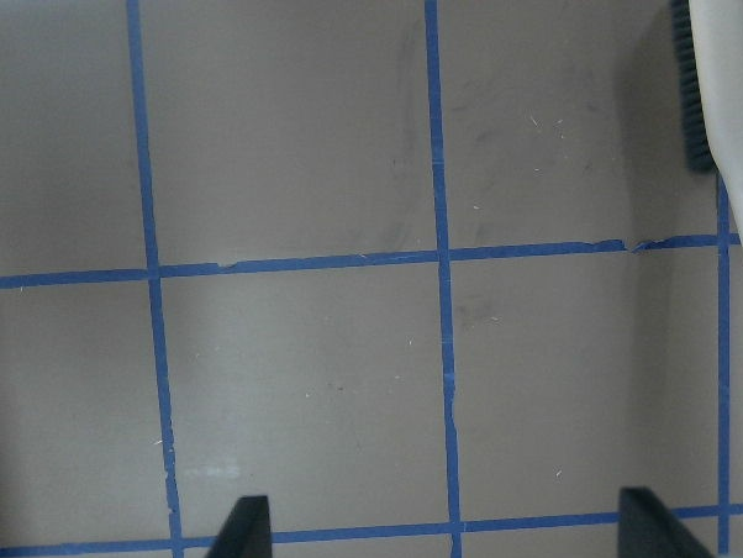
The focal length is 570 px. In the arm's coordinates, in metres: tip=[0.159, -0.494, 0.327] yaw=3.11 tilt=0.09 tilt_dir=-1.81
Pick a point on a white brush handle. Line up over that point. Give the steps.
White brush handle: pixel (722, 52)
Spot straight below the gripper: (408, 358)
Gap right in the image ≈ 0.233 m
Gap up in the image ≈ 0.228 m
Image right, in the arm's axes = (cos(yaw), sin(yaw)) = (cos(3.11), sin(3.11)) = (-1.000, 0.032)
Image up, in the arm's axes = (-sin(yaw), cos(yaw)) = (-0.032, -1.000)
Move = gap right * image right + gap up * image up = 0.233 * (-1.000, 0.032) + 0.228 * (-0.032, -1.000) = (-0.240, -0.221) m
Goal = tip + move = (0.159, -0.494) + (-0.240, -0.221) = (-0.081, -0.715) m
Length of the move = sqrt((-0.240)^2 + (-0.221)^2) = 0.326 m
Lined up to begin with (within 0.02 m)? 0.326 >= 0.02, so no
